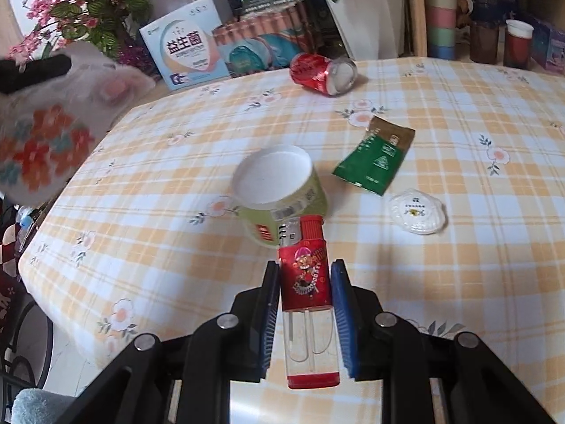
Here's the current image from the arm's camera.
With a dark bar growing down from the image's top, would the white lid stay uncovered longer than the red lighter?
No.
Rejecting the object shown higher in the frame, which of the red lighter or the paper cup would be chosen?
The red lighter.
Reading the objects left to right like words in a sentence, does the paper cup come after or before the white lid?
Before.
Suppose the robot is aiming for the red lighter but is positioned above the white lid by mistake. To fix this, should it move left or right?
Left.
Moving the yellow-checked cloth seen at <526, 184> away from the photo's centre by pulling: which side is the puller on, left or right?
Right.
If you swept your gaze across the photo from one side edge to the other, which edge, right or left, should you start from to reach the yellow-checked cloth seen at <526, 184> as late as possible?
Left.
